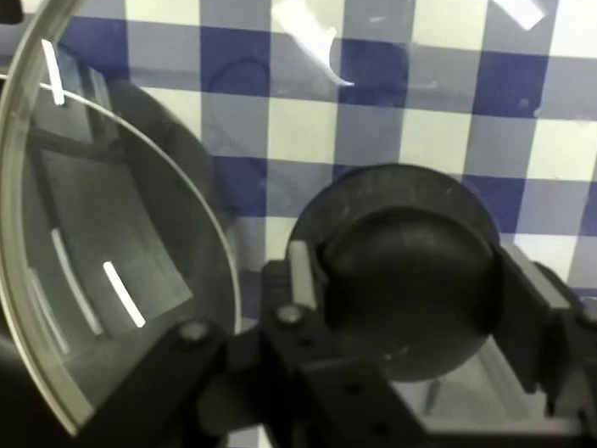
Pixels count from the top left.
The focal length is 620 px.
Question: Farther one, the lid at <368, 109> or the surface at <157, 236>?
Answer: That's the lid at <368, 109>.

Question: what depth is the surface at <193, 30> at
Use inches.
Answer: Maybe 14.8 inches.

Question: How far do you reckon the lid at <368, 109> is from the surface at <353, 425>? Use inches.
Answer: Roughly 12.9 inches.

Question: camera to the surface at <536, 230> longer than camera to the surface at <353, 425>?
Answer: Yes

